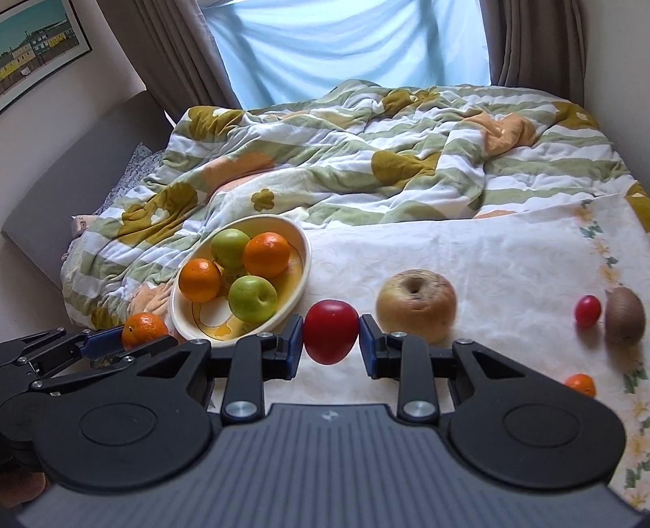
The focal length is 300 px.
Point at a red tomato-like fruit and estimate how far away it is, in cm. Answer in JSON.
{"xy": [331, 331], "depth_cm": 12.7}
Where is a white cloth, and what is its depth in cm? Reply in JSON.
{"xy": [508, 260], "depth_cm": 28.6}
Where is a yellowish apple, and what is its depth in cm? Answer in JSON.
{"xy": [417, 305], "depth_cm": 22.5}
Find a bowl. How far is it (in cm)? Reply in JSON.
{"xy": [303, 244], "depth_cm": 34.9}
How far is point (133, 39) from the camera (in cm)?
101.1
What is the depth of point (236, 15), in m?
1.098
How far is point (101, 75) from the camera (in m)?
0.998
